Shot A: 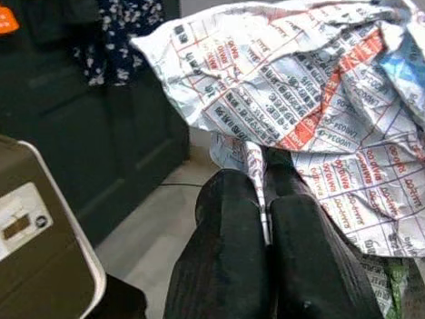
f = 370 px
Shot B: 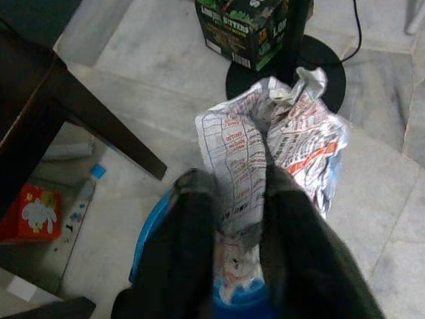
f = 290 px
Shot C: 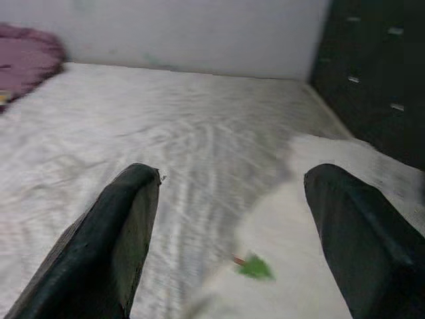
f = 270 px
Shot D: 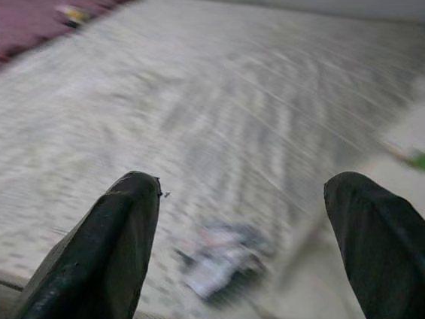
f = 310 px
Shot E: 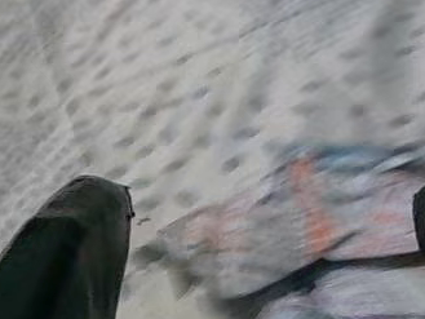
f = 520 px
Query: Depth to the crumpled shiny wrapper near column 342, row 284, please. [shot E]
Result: 5.0 inches
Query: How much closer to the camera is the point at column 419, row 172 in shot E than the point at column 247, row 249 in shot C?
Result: 9.8 inches
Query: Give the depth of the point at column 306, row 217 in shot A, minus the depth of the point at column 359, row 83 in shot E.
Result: -5.1 inches
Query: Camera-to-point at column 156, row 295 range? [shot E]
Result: 5.9 inches
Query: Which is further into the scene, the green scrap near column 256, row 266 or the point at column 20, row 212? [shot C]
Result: The point at column 20, row 212
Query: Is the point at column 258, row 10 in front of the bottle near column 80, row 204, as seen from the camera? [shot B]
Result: Yes
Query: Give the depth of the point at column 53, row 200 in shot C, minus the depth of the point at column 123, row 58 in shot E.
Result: 14.2 inches
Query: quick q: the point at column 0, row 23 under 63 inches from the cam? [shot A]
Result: Yes
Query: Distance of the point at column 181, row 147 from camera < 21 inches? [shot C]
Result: No
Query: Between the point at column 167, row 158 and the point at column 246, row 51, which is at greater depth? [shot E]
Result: The point at column 246, row 51
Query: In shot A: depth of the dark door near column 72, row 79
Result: 39.1 inches
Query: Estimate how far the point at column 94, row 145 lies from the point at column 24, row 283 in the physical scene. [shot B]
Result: 14.0 inches
